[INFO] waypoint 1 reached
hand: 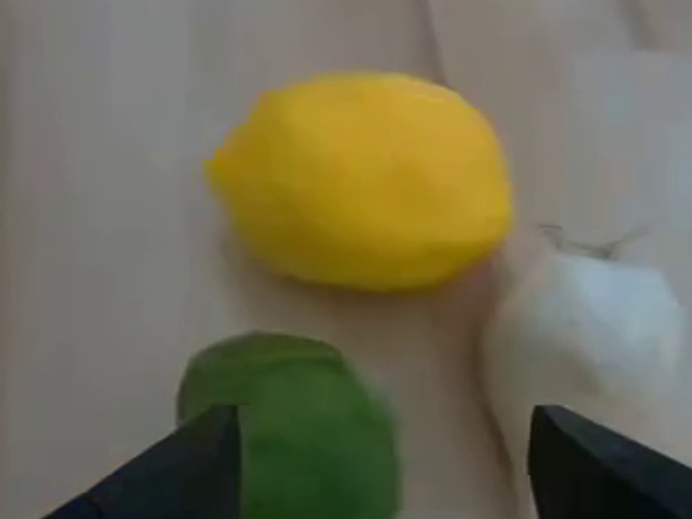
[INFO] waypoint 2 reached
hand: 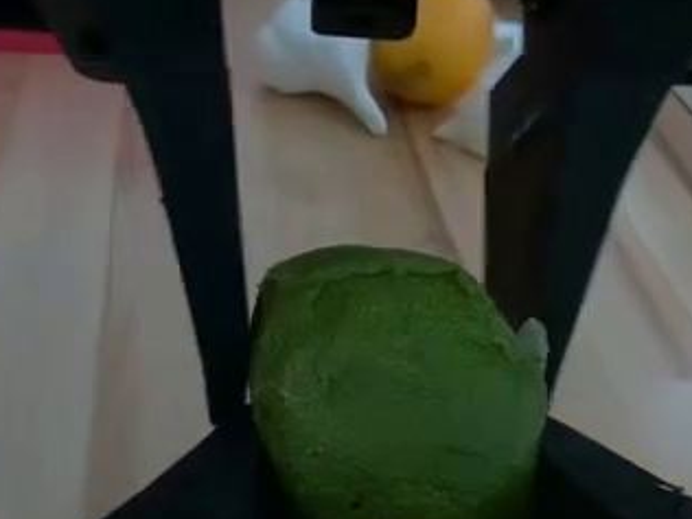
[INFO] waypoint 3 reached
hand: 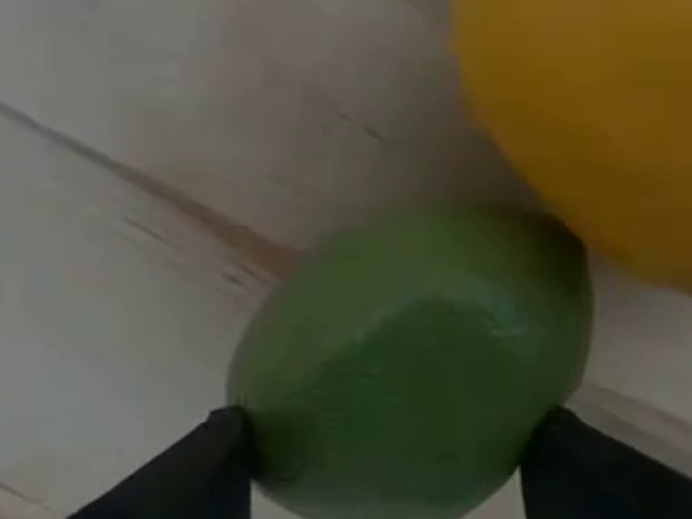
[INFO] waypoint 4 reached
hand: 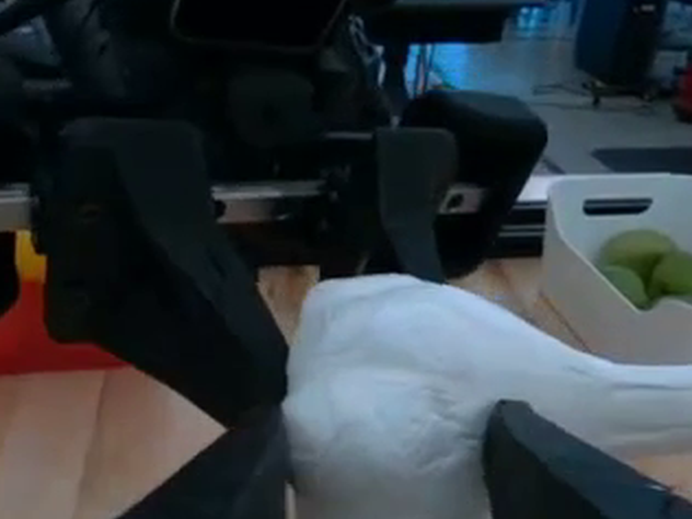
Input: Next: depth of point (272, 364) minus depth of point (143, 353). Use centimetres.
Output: -2.7
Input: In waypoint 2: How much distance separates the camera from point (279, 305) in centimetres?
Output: 9.6
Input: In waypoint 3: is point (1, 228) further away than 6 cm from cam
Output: yes
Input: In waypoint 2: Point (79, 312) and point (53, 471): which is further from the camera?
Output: point (79, 312)
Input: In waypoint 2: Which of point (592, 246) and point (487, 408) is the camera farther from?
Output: point (592, 246)
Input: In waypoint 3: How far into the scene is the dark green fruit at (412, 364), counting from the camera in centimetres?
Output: 9.4
